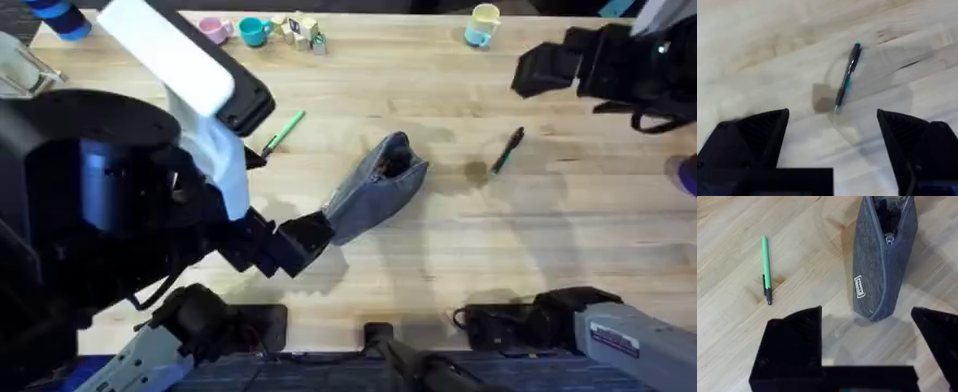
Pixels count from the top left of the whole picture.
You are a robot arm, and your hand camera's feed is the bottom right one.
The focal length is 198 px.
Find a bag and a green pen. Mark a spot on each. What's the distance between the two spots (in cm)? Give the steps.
Bag: pixel (883, 267), depth ≈ 29.6 cm
Green pen: pixel (766, 269), depth ≈ 39.9 cm
Difference in the image plane ≈ 20.4 cm
Depth difference = 39.9 − 29.6 = 10.3 cm
Distance = √(difference in the image plane² + depth difference²) = √(20.4² + 10.3²) = 22.9 cm
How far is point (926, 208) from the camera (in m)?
0.408
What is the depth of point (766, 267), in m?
0.401
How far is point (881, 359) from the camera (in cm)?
35.9
